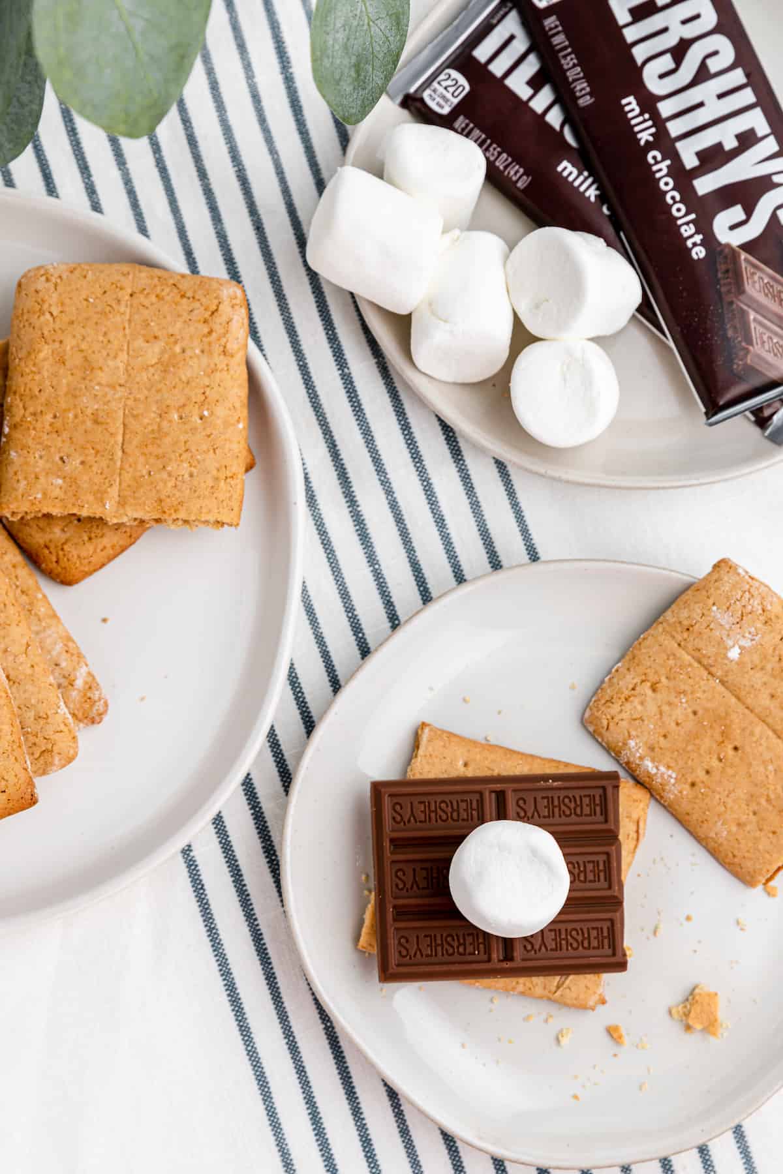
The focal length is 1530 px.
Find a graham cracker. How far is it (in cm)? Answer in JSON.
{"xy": [515, 762], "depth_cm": 41.1}
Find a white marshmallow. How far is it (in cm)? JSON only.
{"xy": [465, 311], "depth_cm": 39.3}
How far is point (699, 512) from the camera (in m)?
0.429
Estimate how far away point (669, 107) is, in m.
0.408
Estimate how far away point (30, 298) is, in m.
0.382
